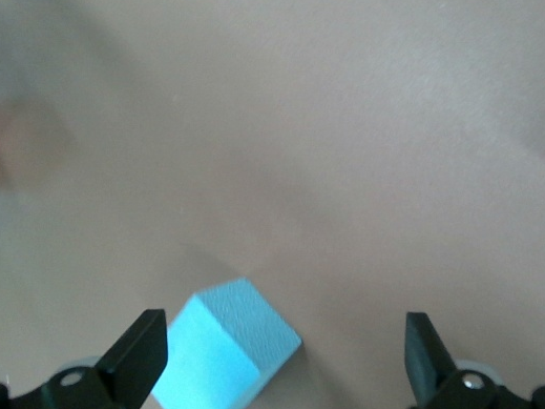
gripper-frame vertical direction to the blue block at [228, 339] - Down
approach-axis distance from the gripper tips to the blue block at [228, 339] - 0.055 meters
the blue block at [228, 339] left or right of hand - Left
